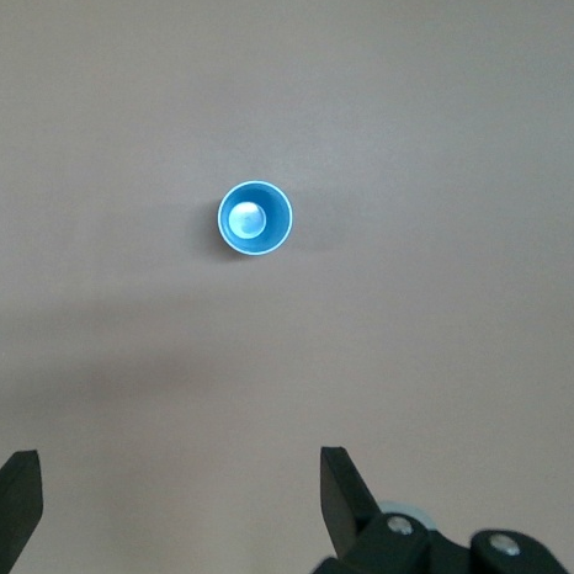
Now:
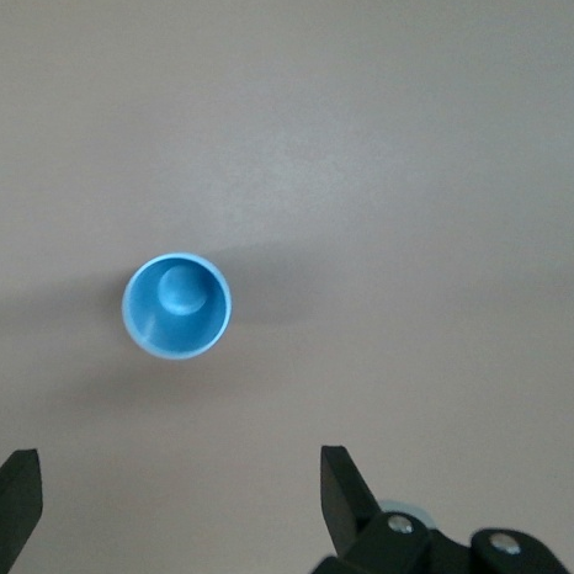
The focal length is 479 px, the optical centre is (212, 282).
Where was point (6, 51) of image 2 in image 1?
[131, 30]
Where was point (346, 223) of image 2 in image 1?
[373, 178]
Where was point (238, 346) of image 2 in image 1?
[284, 266]
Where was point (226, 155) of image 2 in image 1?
[287, 121]
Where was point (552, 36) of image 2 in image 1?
[537, 49]
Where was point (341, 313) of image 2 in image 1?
[364, 246]
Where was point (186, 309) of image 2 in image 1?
[250, 234]
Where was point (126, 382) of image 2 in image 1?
[198, 287]
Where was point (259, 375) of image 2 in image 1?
[298, 289]
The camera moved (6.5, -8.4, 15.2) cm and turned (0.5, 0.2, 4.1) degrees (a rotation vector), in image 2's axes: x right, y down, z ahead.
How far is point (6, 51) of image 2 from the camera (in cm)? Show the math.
Same point in image 1: (131, 30)
Lens distortion: small
Without the rotation = (131, 30) rotated by (-0.5, -0.2, -4.1) degrees = (112, 42)
Disparity in x = 112 - 6 = 106 px
Pixels from centre = 112 - 212 = -100 px
Depth = (focal length * move right - pixels from centre * move ahead) / disparity = (479 * 6.5 - (-100) * 15.2) / 106 = (3113.5 - (-1520)) / 106 = 4633.5 / 106 = 43.7 cm
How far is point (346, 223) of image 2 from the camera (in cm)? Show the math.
Same point in image 1: (373, 178)
Lens distortion: small
Without the rotation = (373, 178) rotated by (-0.5, -0.2, -4.1) degrees = (363, 171)
Disparity in y = 171 - 223 = -52 px
Pixels from centre = 171 - 282 = -111 px
Depth = (focal length * move down - pixels from centre * move ahead) / disparity = (479 * (-8.4) - (-111) * 15.2) / (-52) = (-4023.6 - (-1687.2)) / (-52) = -2336.4 / (-52) = 44.9 cm
